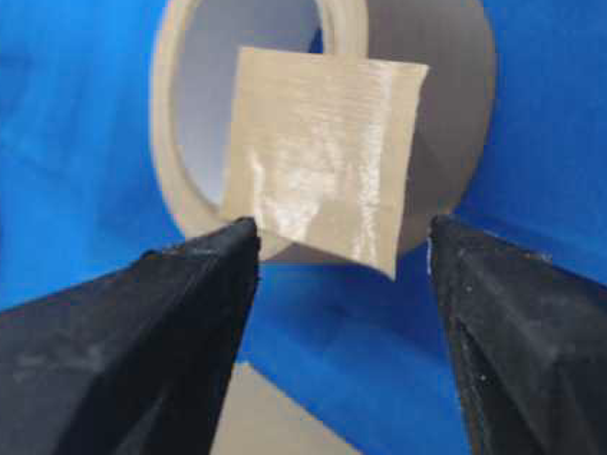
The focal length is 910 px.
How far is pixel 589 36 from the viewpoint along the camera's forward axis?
22.8 cm

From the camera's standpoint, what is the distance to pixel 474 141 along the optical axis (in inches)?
9.87

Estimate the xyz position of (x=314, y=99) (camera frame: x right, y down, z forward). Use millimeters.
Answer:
(3, -33, 236)

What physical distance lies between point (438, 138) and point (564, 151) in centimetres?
3.3

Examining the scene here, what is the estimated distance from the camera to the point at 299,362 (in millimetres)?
313

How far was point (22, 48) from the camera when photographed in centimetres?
51.3

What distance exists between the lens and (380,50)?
0.227m

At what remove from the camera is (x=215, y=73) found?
0.985ft

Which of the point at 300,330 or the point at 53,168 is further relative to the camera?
the point at 53,168

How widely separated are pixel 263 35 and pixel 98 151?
162 mm

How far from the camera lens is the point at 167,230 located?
1.262ft

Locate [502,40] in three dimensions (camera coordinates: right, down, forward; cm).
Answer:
(5.5, -5.2, 25.0)

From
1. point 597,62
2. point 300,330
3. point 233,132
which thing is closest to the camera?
point 597,62

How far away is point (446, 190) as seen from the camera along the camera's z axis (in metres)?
0.254

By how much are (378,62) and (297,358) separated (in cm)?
12.8

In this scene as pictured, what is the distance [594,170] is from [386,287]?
8.0 cm

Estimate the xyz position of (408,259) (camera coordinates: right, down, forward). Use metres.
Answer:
(0.031, 0.009, 0.274)

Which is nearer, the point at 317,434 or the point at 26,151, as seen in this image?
the point at 317,434

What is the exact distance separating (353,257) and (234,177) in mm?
54

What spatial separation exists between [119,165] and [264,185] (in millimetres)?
186

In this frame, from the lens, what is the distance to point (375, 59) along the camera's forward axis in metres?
0.225

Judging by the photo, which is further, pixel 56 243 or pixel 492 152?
pixel 56 243

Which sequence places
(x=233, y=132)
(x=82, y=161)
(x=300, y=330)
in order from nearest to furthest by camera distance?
(x=233, y=132) < (x=300, y=330) < (x=82, y=161)
